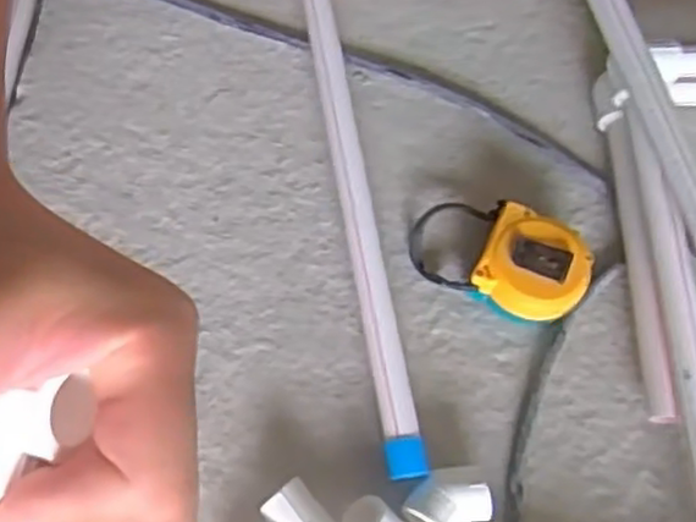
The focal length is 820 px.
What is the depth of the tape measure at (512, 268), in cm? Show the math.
Edge pixels: (418, 218), (587, 292)
Actual size ~ 11.5 cm
Size in the image = sqrt((587 - 418)**2 + (292 - 218)**2) = 184 px
Depth = focal length * actual size / size in the image = 820 * 11.5 / 184 = 51.2 cm
